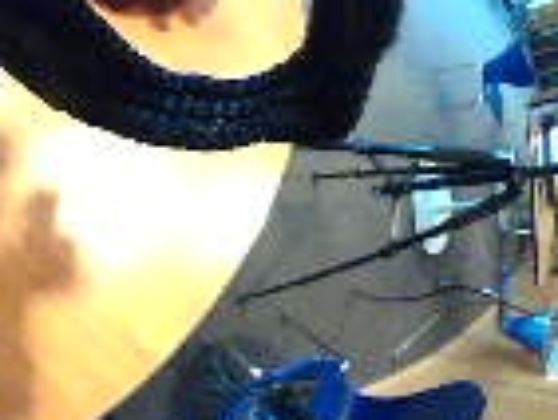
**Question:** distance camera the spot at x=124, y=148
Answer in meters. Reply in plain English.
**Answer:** The scene depth at the spot at x=124, y=148 is 0.201 meters.

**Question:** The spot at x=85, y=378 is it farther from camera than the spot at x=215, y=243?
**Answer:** no

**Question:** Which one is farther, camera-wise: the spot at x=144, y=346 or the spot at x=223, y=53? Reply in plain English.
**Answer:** Between the spot at x=144, y=346 and the spot at x=223, y=53, the one lying at greater depth is the spot at x=223, y=53.

